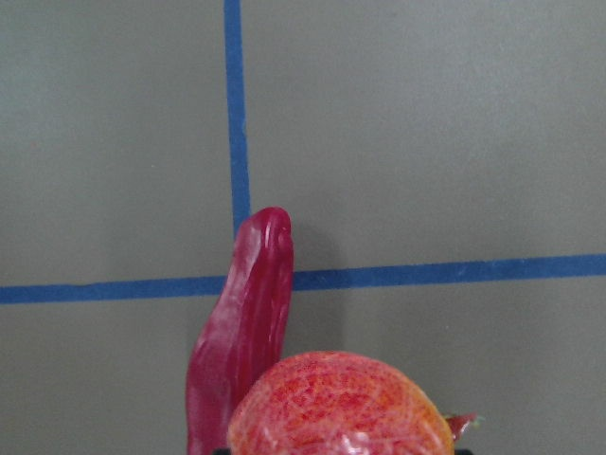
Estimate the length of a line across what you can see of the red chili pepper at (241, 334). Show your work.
True size: about 3.7 cm
Edges: (207, 321), (280, 349)
Apparent size = sqrt((280 - 207)^2 + (349 - 321)^2) = 78 px
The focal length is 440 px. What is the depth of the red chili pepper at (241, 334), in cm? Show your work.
Depth = focal length * true size / apparent size = 440 * 3.7 / 78 = 20.9 cm
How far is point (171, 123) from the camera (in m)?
0.25
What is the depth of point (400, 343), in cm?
21.2
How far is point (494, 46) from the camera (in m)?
0.23
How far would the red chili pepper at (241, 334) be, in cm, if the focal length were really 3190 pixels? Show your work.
Depth = focal length * true size / apparent size = 3190 * 3.7 / 78 = 151.3 cm
